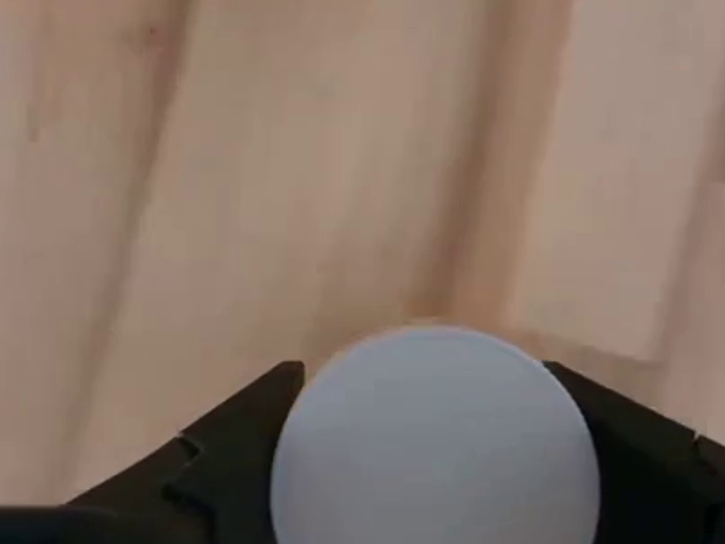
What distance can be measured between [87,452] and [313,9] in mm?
123

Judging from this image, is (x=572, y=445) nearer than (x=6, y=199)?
Yes

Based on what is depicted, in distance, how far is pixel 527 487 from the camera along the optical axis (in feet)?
0.259

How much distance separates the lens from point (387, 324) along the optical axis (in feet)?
0.476

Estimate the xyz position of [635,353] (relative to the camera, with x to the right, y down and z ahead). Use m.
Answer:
(0.069, 0.021, 0.146)

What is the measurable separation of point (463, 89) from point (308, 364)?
0.079 m

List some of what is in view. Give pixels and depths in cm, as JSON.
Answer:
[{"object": "round white cap", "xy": [433, 461], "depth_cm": 7.9}]

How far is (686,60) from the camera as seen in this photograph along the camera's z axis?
0.149m

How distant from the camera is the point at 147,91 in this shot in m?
0.147

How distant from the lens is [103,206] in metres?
0.145

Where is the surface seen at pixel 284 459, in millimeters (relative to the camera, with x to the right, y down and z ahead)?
(-11, 26, 79)

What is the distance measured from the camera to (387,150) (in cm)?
14.7

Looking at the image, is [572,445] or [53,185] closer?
[572,445]

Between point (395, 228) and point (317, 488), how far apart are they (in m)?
0.080

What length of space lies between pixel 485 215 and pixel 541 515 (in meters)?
0.083

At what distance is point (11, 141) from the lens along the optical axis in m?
0.146

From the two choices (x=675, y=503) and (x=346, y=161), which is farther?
(x=346, y=161)

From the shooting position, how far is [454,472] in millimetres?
79
